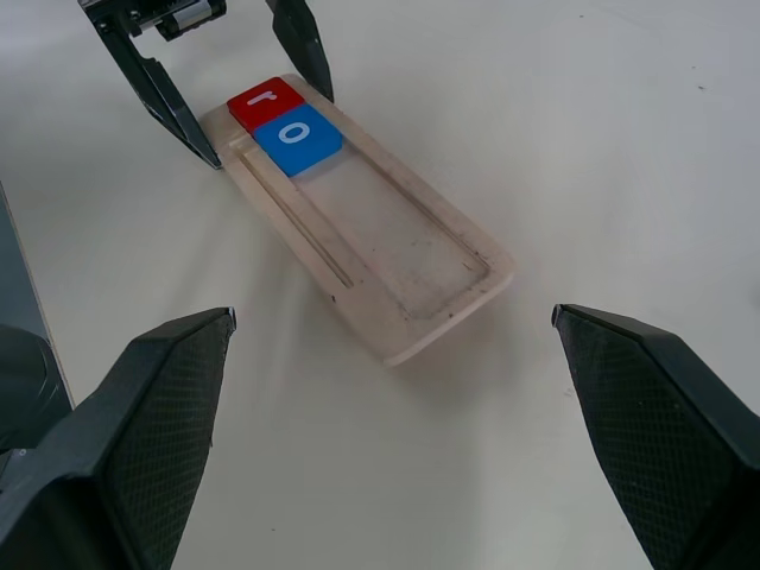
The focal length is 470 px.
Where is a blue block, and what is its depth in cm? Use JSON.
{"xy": [299, 139], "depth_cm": 23.1}
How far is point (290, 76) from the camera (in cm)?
25.7
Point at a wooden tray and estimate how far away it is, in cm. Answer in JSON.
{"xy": [399, 260], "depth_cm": 19.3}
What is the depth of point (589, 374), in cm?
8.9
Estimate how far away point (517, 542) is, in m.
0.141
